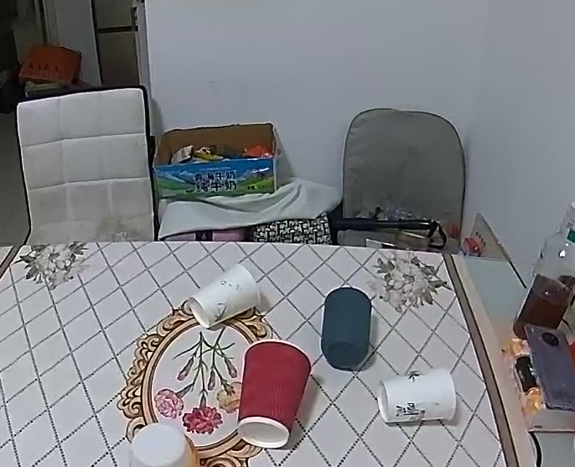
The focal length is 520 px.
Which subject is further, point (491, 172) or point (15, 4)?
point (15, 4)

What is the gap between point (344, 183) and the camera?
1.59 meters

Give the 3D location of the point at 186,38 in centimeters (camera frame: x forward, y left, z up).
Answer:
(144.8, 27.0, 59.0)

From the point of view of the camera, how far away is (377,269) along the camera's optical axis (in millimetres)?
903

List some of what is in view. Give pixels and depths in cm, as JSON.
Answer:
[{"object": "bottle", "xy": [552, 282], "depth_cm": 69.8}, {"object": "red cup", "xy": [273, 393], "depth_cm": 57.3}, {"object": "white printed cup", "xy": [418, 395], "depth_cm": 59.5}, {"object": "table", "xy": [62, 391], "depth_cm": 61.8}, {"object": "dark blue cup", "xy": [347, 328], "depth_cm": 69.7}]

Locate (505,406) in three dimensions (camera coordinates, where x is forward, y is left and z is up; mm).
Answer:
(653, -312, -219)

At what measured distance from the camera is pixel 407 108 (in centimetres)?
155.4

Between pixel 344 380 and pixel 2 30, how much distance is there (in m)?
4.72

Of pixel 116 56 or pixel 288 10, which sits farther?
pixel 116 56

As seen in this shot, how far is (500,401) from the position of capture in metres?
0.66

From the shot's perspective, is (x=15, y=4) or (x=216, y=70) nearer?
(x=216, y=70)

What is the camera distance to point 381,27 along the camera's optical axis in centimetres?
142.9

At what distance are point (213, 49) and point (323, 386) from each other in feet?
3.72

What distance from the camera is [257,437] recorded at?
1.838 ft

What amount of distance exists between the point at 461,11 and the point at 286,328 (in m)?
1.15

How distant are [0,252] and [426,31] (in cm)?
126.8

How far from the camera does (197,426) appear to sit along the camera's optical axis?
588 millimetres

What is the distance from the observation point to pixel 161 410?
60.4 cm
